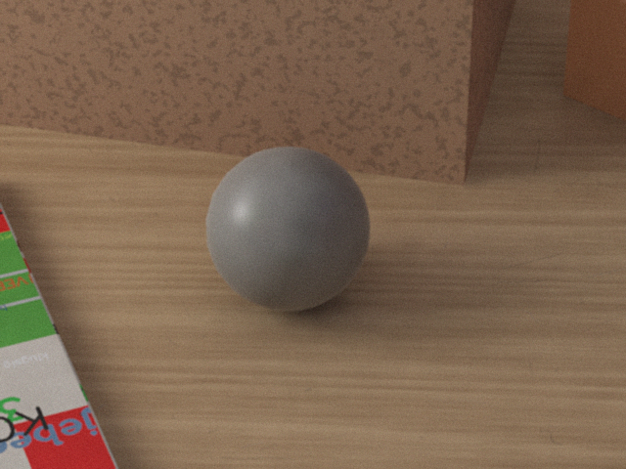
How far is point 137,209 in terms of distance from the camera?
32.34 inches

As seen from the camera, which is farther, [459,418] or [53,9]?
[53,9]

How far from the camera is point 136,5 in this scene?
813mm

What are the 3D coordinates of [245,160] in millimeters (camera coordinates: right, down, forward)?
(-23, -25, 761)

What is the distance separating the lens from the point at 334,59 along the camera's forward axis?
2.653ft

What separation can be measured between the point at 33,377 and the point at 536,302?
178 mm

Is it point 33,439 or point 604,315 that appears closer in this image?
point 33,439

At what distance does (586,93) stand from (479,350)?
15.1 centimetres

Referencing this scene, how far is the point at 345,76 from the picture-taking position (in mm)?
812

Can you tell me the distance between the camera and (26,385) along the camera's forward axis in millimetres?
733

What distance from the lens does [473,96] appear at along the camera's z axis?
823 millimetres

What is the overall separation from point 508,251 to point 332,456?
122mm

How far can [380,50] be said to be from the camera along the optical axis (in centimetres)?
80.2

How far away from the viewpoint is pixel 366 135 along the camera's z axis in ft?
2.71

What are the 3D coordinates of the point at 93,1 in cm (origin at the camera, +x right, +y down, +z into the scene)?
(-8.1, -8.6, 81.6)

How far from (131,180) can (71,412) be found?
13.7 centimetres

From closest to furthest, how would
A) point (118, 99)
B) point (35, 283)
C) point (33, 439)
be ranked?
point (33, 439)
point (35, 283)
point (118, 99)
